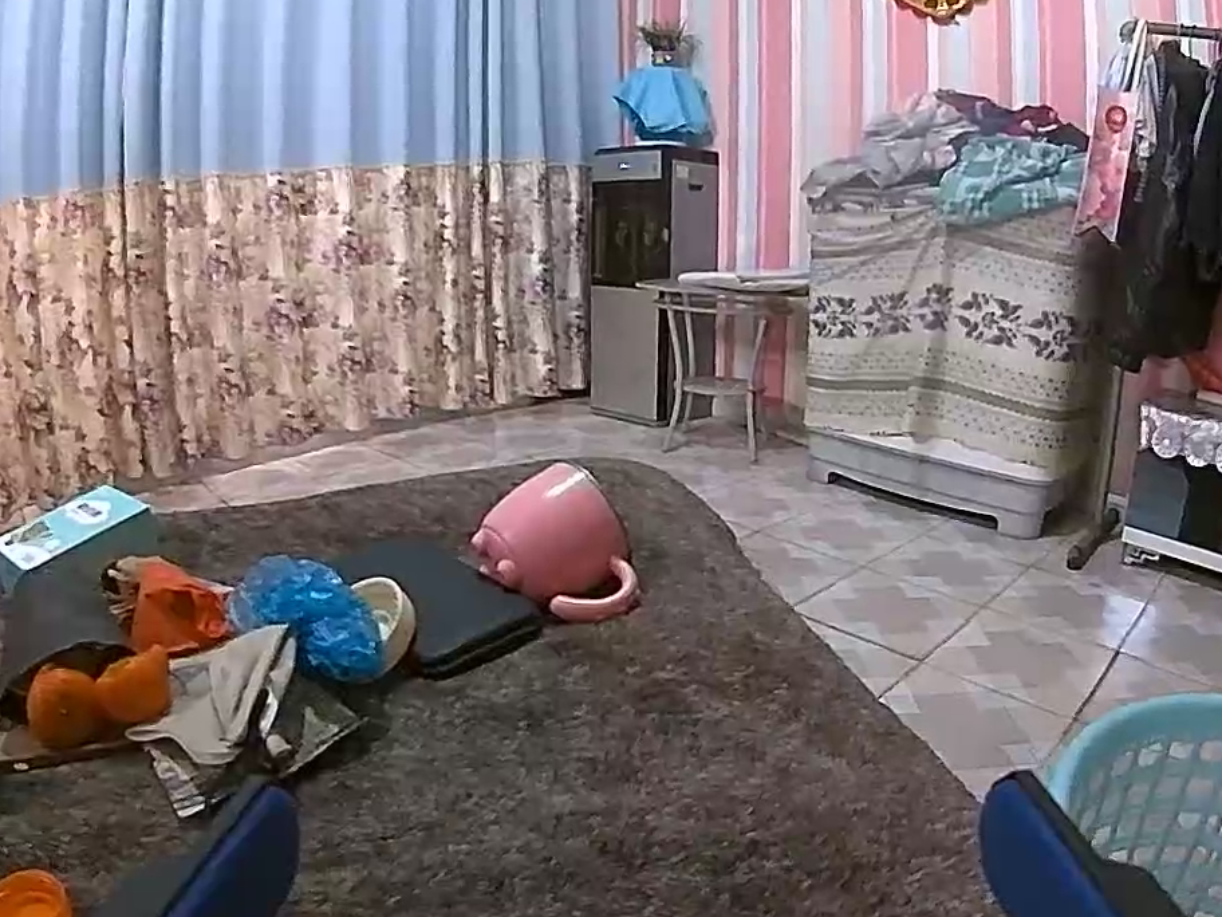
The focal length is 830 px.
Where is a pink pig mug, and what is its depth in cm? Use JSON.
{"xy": [547, 542], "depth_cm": 46.9}
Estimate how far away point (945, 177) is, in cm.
183.6
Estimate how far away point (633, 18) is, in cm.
291.7
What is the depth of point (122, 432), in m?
2.161
